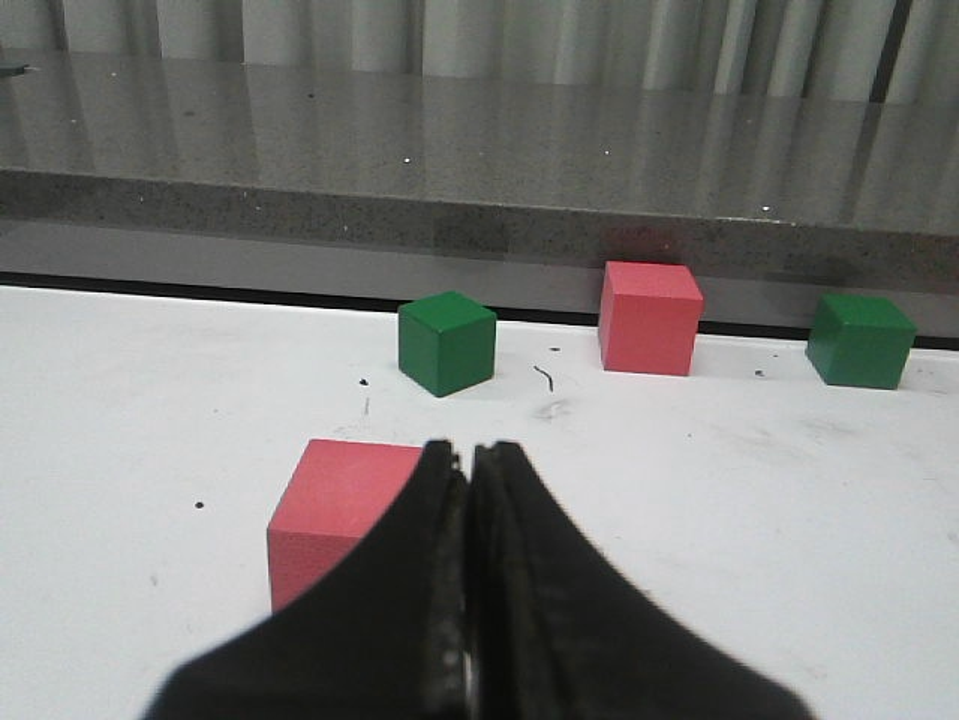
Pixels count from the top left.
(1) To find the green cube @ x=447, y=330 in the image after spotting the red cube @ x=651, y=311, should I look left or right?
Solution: Left.
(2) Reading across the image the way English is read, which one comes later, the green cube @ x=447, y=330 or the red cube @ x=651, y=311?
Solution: The red cube.
